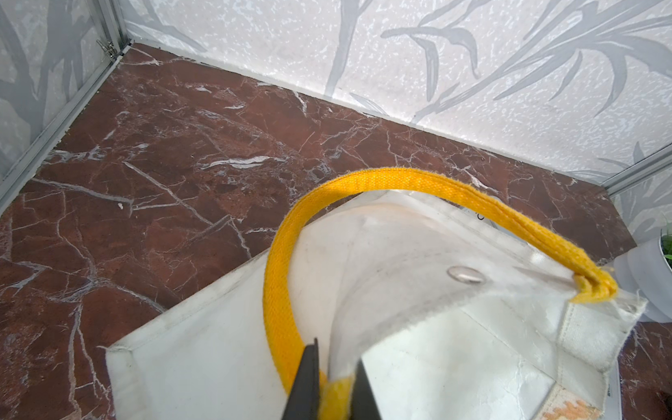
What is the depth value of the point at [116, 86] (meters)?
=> 0.399 meters or so.
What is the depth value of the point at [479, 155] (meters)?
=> Around 0.614 meters.
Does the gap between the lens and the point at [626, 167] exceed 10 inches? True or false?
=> True
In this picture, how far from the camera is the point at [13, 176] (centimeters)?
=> I'd estimate 34.0 centimeters.
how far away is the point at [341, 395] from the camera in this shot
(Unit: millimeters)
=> 74 millimeters, roughly.
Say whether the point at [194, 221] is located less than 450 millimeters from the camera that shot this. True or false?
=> True
